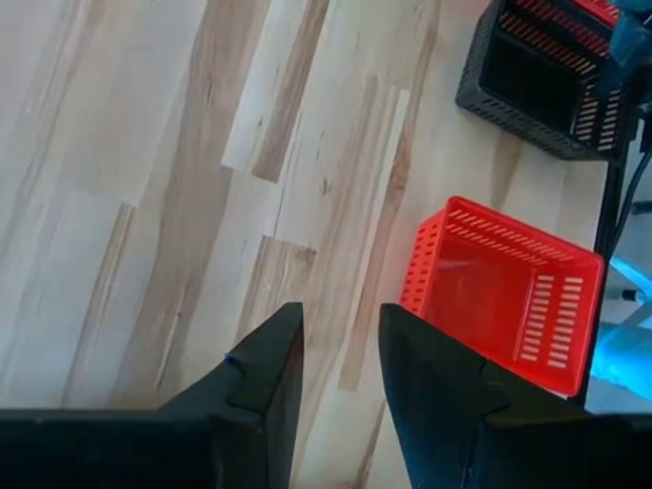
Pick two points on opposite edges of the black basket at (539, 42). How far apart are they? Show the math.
Physical size ≈ 15.7 cm
Opposite edges: (475, 35), (630, 113)
Size in pixels = √((630 - 475)² + (113 - 35)²) = 174 px
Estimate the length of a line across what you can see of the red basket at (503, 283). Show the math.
Physical size ≈ 15.0 cm
Opposite edges: (413, 254), (589, 329)
Size in pixels = √((589 - 413)² + (329 - 254)²) = 191 px
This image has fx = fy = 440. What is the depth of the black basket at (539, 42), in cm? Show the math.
Distance = focal length · physical size / size in pixels = 440 · 15.7 / 174 = 39.7 cm
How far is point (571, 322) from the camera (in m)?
0.352
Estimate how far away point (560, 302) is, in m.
0.365
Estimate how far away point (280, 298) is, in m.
0.330
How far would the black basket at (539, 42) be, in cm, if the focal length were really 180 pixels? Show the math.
Distance = focal length · physical size / size in pixels = 180 · 15.7 / 174 = 16.2 cm
